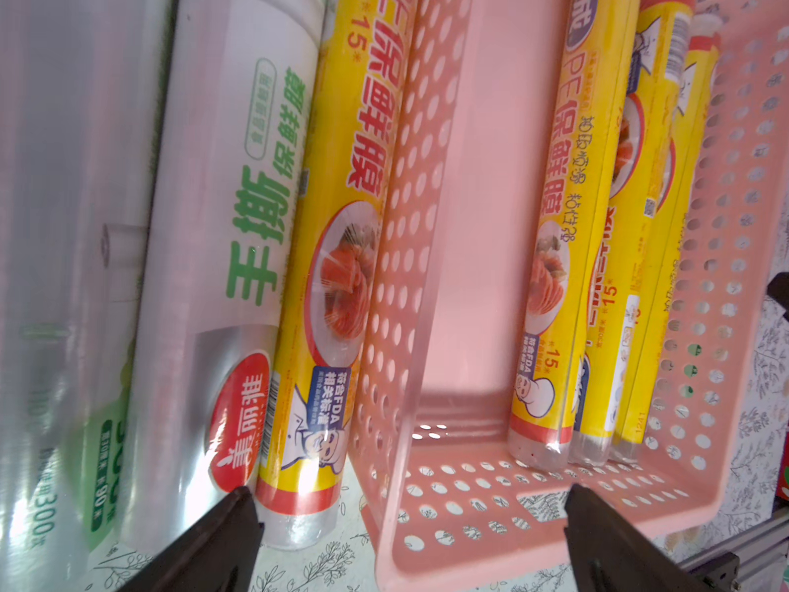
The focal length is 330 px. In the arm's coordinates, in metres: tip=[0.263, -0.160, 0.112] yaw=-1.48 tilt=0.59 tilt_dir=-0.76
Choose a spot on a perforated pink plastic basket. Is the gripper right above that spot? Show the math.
Perforated pink plastic basket: at (456, 533)
Spot straight below the gripper: (390, 457)
Offset right in the picture ≈ 0.032 m
Offset up in the picture ≈ -0.043 m
Picture right, in the arm's axes = (cos(yaw), sin(yaw)) = (cos(-1.48), sin(-1.48)) = (0.091, -0.996)
Picture up, in the arm's axes = (-sin(yaw), cos(yaw)) = (0.996, 0.091)
Move = offset right × picture right + offset up × picture up = 0.032 × (0.091, -0.996) + (-0.043) × (0.996, 0.091) = (-0.040, -0.036) m
Target = tip + move = (0.263, -0.160) + (-0.040, -0.036) = (0.223, -0.196) m
Length of the move = √((-0.040)² + (-0.036)²) = 0.054 m
Lined up (within 0.02 m)? 0.054 ≥ 0.02, so no
